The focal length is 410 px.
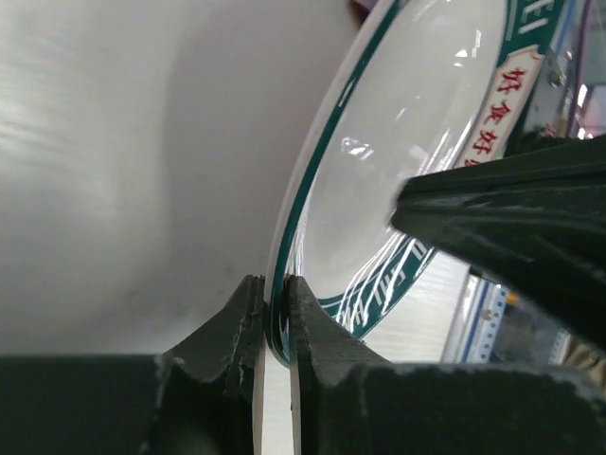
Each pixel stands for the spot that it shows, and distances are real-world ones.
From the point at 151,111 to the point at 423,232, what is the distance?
93 millimetres

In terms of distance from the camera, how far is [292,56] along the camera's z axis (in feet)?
0.562

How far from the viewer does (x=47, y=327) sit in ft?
0.395

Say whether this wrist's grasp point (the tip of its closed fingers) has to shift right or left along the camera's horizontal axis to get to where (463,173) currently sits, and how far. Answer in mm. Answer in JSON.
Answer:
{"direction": "right", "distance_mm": 49}

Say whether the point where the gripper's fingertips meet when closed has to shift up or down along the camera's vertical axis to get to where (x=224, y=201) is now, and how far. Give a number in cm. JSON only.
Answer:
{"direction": "up", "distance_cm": 3.4}

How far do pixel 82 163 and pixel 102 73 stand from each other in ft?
0.088

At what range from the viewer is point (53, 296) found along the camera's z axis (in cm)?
12.0

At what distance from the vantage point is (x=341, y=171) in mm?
178

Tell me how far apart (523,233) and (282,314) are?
65 millimetres

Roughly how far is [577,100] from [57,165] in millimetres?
444

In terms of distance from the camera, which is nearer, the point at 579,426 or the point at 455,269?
the point at 579,426

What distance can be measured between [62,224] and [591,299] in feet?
0.462

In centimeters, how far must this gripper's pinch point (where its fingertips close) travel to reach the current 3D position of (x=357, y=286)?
6.0

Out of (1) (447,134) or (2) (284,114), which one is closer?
(2) (284,114)

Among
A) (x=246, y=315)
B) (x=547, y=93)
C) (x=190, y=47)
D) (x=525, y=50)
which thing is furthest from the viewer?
(x=547, y=93)

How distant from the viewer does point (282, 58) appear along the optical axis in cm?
16.9

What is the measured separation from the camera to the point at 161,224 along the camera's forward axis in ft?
0.473

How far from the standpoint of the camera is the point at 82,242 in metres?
0.124

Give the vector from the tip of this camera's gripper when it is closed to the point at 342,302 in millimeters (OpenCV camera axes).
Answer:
(27, 11, 42)

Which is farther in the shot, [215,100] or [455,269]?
[455,269]

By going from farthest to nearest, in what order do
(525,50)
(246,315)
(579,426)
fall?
(525,50)
(246,315)
(579,426)

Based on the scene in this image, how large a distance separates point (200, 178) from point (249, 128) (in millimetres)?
29

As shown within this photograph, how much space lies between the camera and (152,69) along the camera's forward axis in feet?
0.428

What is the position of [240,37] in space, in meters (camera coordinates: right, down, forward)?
(-0.023, -0.069, 0.153)

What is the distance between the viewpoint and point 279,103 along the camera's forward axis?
0.172 metres

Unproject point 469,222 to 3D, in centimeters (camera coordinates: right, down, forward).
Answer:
(4.1, -0.1, 10.4)

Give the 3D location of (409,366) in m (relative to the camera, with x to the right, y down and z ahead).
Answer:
(0.009, 0.011, 0.034)
